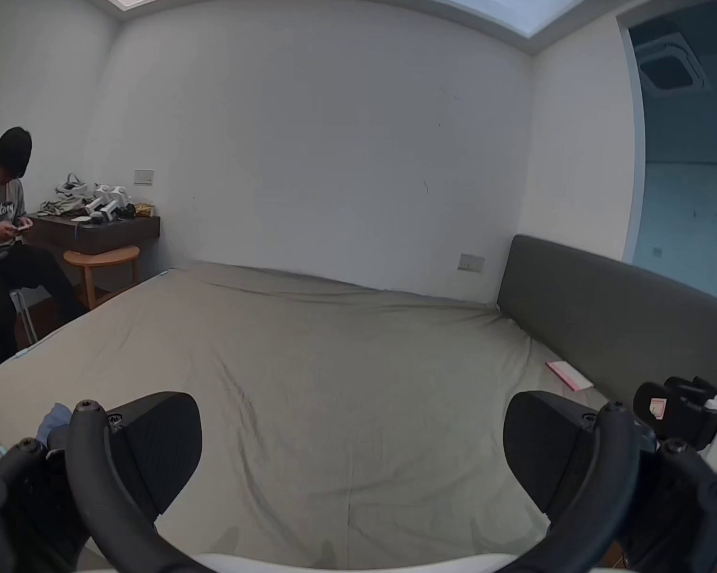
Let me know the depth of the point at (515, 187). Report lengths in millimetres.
About 1461 mm.

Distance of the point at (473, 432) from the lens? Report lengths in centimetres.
About 60.0 cm.

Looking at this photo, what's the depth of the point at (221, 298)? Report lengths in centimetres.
About 108.2 cm.

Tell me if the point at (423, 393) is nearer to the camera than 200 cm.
Yes.

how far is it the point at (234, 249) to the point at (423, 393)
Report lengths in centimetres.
About 130.6 cm.

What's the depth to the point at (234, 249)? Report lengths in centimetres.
About 149.1 cm.

